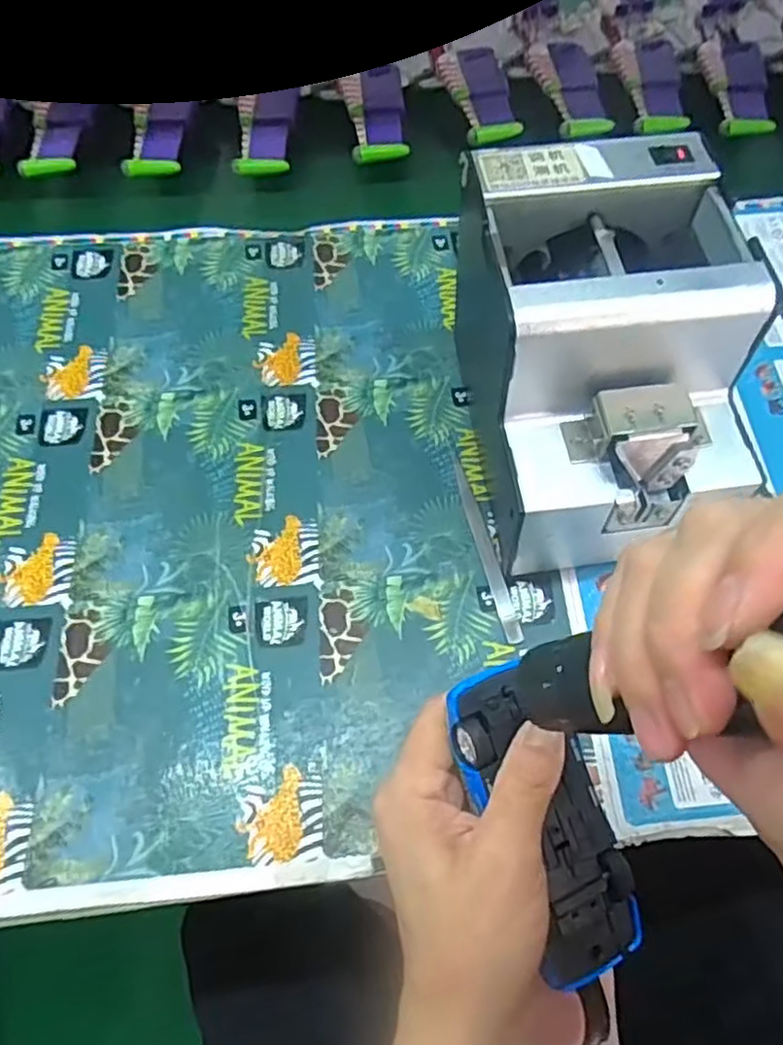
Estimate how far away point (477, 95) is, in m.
0.559
